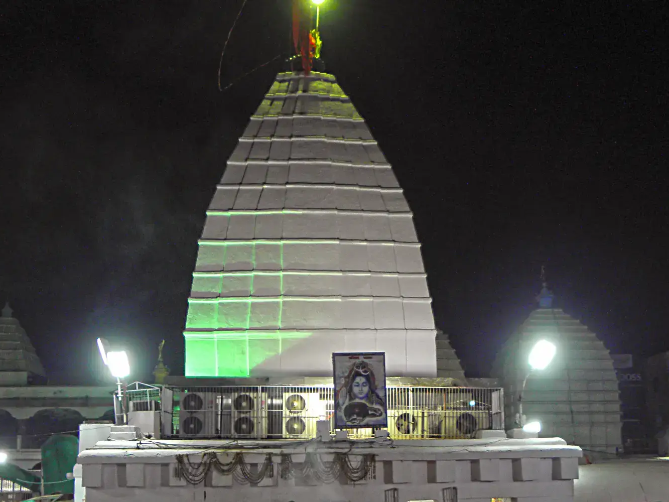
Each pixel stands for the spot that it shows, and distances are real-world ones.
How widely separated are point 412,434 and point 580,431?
37.6m

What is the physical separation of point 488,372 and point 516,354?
3.47m

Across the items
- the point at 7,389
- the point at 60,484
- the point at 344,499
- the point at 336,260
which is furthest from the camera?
the point at 7,389

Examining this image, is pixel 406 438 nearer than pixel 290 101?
Yes

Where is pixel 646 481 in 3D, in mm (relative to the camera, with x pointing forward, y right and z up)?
(35202, 9249, -6829)

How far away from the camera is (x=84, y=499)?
29.6 metres

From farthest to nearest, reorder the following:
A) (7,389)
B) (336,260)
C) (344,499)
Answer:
(7,389)
(336,260)
(344,499)

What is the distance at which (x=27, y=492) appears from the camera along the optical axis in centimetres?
4228

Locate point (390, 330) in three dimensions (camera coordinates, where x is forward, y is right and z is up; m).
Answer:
(32.62, 1.54, -2.18)

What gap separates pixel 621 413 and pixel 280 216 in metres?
41.5

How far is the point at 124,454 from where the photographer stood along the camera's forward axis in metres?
27.4

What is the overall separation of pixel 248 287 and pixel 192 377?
299 cm

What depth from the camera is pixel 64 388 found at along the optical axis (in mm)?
61825

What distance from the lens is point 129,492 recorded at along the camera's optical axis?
27416 mm

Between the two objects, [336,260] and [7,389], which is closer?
[336,260]

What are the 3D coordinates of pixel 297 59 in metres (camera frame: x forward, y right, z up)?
(38.10, -1.17, 6.12)

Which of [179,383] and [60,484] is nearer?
[179,383]

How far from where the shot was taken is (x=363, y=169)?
115 ft

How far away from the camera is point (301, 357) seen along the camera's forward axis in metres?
31.9

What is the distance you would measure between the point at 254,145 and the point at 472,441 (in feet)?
37.6

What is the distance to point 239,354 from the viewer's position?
105 feet

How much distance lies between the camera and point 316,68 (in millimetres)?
37941

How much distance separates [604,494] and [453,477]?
7.79 metres
